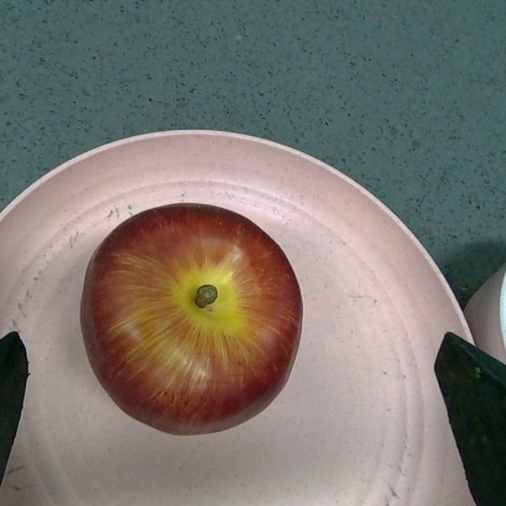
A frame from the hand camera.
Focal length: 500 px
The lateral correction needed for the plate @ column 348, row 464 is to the right.
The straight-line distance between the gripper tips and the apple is 49 mm.
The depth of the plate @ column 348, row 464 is 210 mm.
